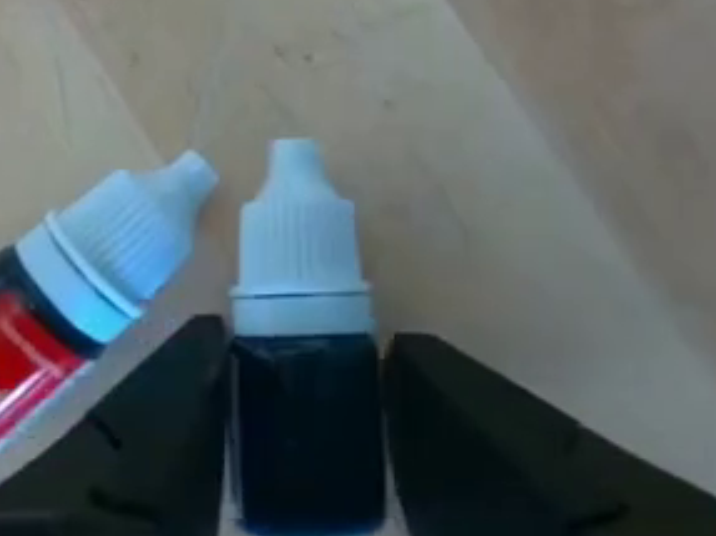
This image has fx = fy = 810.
1. To avoid crossing, the arm entering from the image's left edge should take which object, the red-labelled bottle near (16, 335) or the dark bottle near (303, 350)?
The red-labelled bottle
2. To line the red-labelled bottle near (16, 335) up horizontally with the white cap near (298, 295) in the image, which way should it slide, left or right?
Right
